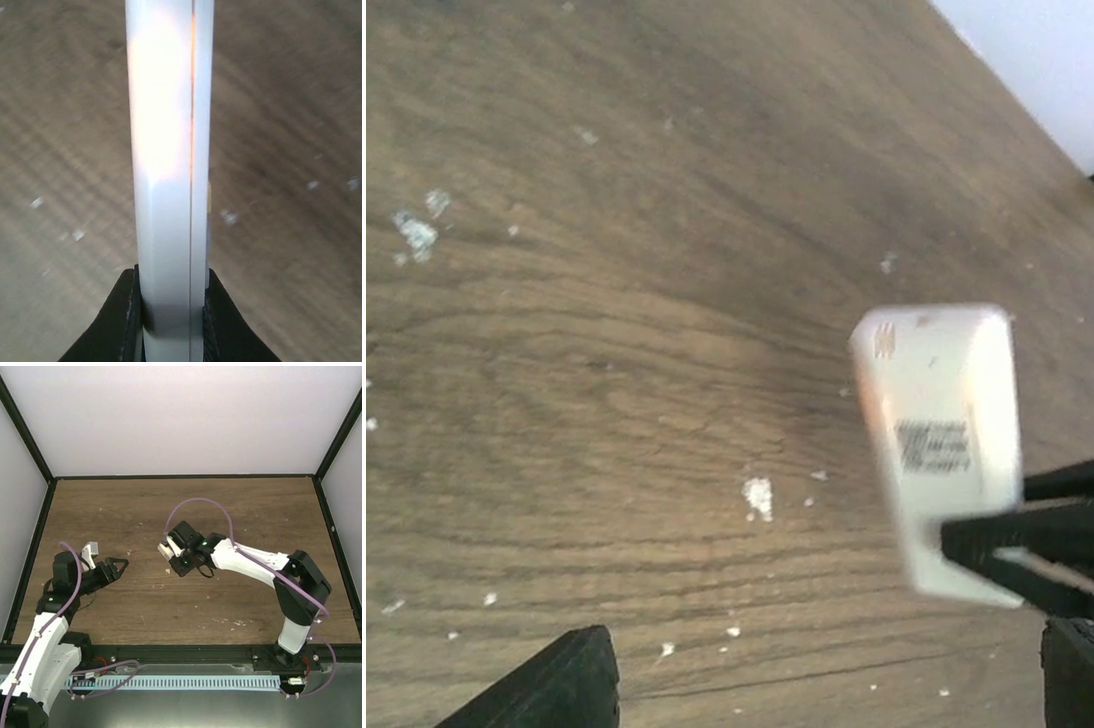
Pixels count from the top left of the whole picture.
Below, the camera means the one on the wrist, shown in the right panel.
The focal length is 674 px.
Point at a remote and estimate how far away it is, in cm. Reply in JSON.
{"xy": [938, 446], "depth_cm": 24.0}
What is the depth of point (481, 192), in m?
0.230
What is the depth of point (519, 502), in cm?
21.7
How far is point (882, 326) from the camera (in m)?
0.232
